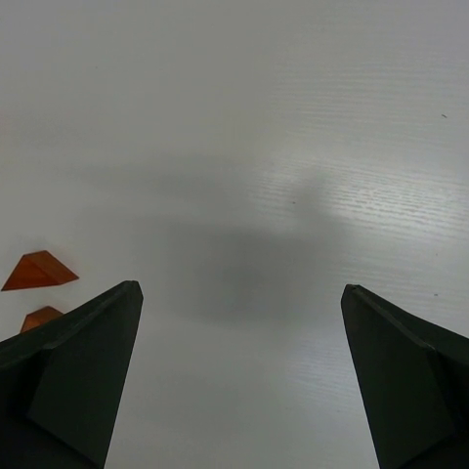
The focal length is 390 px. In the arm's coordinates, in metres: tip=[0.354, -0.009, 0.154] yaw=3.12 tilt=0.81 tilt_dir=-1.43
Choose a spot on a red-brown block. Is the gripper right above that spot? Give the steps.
Red-brown block: pixel (39, 269)
Where the gripper would land: (276, 253)
Gap right in the picture: about -0.197 m
Gap up in the picture: about -0.012 m
Picture right, in the arm's axes = (cos(yaw), sin(yaw)) = (cos(3.12), sin(3.12)) = (-1.000, 0.022)
Picture up, in the arm's axes = (-sin(yaw), cos(yaw)) = (-0.022, -1.000)
Move = gap right * picture right + gap up * picture up = -0.197 * (-1.000, 0.022) + (-0.012) * (-0.022, -1.000) = (0.197, 0.008) m
New position = tip + move = (0.354, -0.009) + (0.197, 0.008) = (0.551, -0.001) m
Distance to move = sqrt(0.197^2 + 0.008^2) = 0.197 m
Lined up (within 0.02 m)? 0.197 >= 0.02, so no
